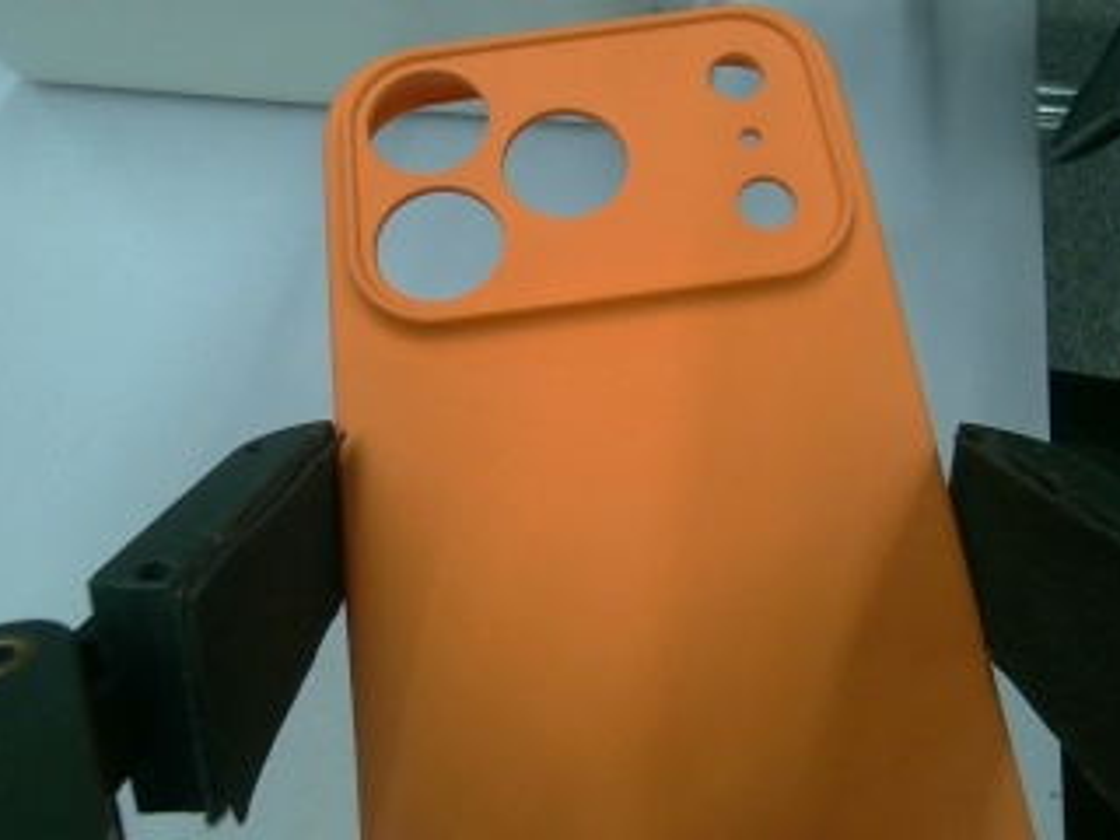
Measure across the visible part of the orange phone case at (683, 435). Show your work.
True size ≈ 6.8 cm
Opposite edges: (345, 456), (929, 421)
Apparent size = √((929 - 345)² + (456 - 421)²) = 585 px
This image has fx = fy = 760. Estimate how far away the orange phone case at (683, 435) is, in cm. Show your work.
Depth = focal length × true size / apparent size = 760 × 6.8 / 585 = 8.8 cm
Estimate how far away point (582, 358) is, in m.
0.09
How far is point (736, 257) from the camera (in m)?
0.09
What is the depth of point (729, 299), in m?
0.09
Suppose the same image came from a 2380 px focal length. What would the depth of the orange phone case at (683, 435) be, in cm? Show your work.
Depth = focal length × true size / apparent size = 2380 × 6.8 / 585 = 27.7 cm
